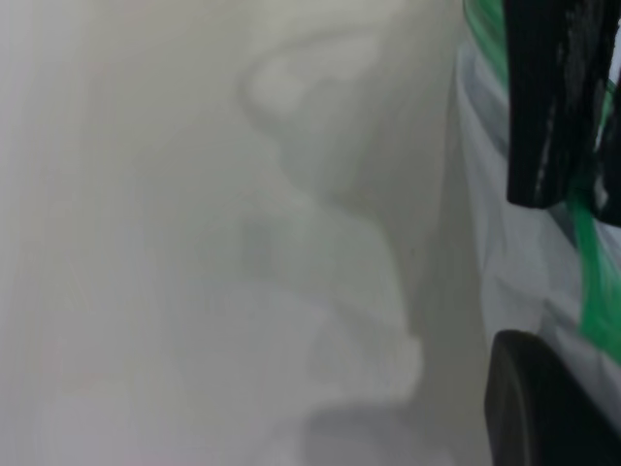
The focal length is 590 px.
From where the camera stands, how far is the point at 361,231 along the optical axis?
224mm

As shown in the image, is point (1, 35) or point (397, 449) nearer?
point (397, 449)

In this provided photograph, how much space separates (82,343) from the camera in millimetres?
222

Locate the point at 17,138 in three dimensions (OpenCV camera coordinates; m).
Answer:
(-0.126, -0.043, 0.253)

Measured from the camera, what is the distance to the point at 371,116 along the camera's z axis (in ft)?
0.782

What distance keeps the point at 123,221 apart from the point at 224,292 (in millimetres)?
52

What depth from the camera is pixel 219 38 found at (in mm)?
258

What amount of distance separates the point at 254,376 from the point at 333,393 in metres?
0.029

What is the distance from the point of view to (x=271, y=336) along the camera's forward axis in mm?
216

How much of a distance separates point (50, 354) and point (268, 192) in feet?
0.331

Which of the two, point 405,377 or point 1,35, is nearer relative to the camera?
point 405,377

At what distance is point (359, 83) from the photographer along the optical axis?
0.798 ft

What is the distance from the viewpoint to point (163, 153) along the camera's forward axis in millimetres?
244

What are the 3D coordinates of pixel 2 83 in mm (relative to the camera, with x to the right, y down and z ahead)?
(-137, -69, 262)

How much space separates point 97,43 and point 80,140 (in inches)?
1.86

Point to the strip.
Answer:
(597, 282)

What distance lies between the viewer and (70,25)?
0.880 feet
